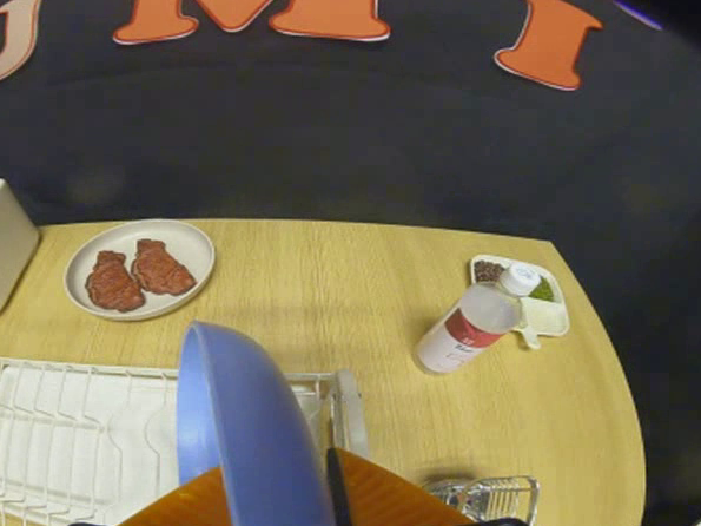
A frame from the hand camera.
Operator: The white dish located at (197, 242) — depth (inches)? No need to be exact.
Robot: About 19 inches
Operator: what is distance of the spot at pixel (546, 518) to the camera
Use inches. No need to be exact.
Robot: About 10 inches
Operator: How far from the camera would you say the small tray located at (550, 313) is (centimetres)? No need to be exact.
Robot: About 48 centimetres
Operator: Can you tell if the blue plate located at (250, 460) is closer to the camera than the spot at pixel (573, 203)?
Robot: Yes
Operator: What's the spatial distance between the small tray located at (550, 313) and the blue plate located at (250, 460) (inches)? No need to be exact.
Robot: About 20 inches
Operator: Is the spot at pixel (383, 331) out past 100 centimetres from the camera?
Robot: No
